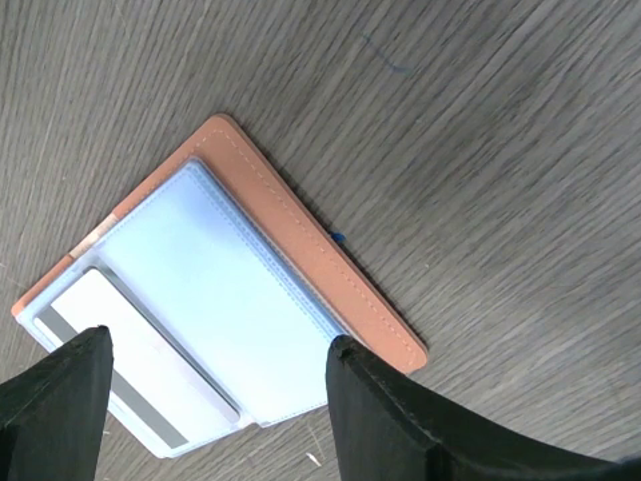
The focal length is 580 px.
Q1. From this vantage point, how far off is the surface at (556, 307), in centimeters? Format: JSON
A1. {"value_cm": 17.1}

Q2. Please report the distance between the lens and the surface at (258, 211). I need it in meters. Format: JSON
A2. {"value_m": 0.177}

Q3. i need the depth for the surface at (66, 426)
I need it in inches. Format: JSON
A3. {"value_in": 3.9}

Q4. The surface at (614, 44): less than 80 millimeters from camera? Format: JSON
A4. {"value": false}

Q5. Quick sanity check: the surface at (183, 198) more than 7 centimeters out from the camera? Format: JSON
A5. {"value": true}

